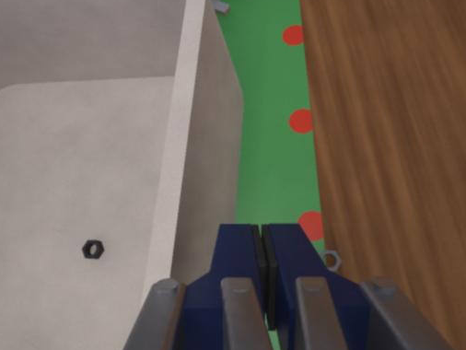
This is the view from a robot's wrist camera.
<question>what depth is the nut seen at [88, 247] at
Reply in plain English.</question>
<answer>The camera sees the nut seen at [88, 247] at a depth of 20.5 cm.</answer>
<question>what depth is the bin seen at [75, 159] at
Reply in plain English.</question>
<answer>The camera sees the bin seen at [75, 159] at a depth of 22.8 cm.</answer>
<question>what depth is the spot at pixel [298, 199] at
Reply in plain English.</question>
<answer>The camera sees the spot at pixel [298, 199] at a depth of 19.5 cm.</answer>
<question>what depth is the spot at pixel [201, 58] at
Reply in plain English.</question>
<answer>The camera sees the spot at pixel [201, 58] at a depth of 13.6 cm.</answer>
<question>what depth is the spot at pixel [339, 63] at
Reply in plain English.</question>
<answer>The camera sees the spot at pixel [339, 63] at a depth of 21.5 cm.</answer>
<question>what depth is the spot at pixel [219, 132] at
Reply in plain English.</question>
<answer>The camera sees the spot at pixel [219, 132] at a depth of 16.3 cm.</answer>
